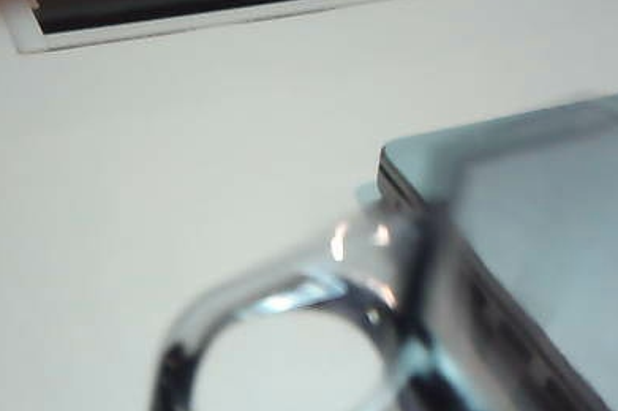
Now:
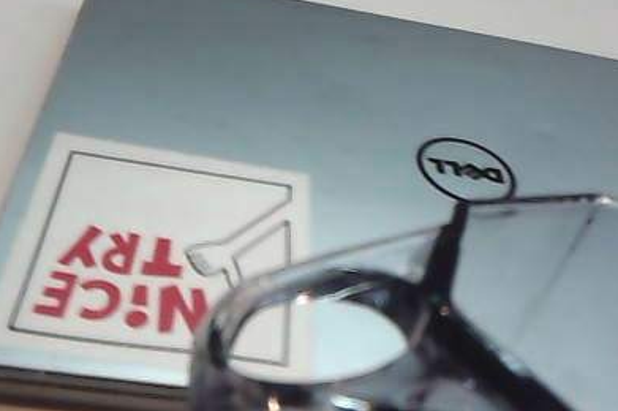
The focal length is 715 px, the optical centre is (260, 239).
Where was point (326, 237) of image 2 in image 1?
out of view
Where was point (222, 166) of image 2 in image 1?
out of view
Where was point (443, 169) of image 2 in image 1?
out of view
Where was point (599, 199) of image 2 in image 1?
out of view
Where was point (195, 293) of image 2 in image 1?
out of view
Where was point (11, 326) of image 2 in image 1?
out of view
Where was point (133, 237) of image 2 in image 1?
out of view
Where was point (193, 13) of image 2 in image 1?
[546, 165]
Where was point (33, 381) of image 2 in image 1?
out of view
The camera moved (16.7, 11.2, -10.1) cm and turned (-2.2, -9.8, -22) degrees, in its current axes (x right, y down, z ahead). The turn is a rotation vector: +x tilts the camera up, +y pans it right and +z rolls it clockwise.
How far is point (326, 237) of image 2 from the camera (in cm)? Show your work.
In image 1: out of view, so can't triangulate
Estimated depth ≈ 23.8 cm
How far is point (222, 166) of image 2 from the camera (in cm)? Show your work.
In image 1: out of view, so can't triangulate
Estimated depth ≈ 25.2 cm
